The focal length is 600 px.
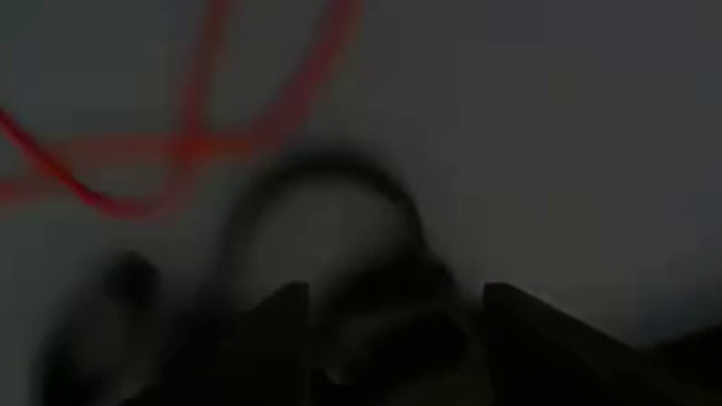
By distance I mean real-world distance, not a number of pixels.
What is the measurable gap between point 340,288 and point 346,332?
0.01 meters

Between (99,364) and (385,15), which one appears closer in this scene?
(385,15)

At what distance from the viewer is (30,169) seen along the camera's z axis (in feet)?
0.51

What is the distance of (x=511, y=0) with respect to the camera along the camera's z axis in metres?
0.14

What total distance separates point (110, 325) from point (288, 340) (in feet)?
0.40

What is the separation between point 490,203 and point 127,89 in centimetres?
9.8

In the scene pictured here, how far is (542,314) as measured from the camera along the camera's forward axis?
0.295 ft

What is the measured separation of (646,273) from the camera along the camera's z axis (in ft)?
0.57

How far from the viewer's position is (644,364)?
0.242 ft

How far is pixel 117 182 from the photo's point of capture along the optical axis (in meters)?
0.16

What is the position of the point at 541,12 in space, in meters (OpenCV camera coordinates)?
(0.042, -0.045, 0.141)

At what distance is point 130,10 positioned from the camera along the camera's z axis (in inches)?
5.45

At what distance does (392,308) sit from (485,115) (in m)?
0.06

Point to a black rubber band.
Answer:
[310, 217]

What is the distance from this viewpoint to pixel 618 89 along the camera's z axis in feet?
0.49

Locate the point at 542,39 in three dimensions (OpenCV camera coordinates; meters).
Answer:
(0.043, -0.039, 0.144)

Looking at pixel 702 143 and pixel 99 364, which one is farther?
pixel 99 364
